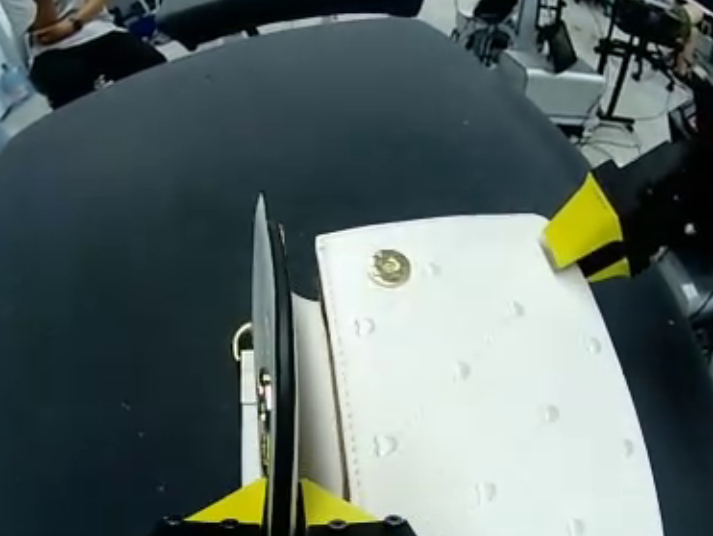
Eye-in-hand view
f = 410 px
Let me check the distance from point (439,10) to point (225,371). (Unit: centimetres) 332.2 centimetres
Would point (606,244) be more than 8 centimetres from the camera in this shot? yes
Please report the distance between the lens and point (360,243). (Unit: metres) 0.186 metres
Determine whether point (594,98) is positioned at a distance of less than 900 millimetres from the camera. no
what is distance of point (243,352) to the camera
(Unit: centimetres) 21.5 centimetres
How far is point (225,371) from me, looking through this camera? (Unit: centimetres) 21.1 centimetres
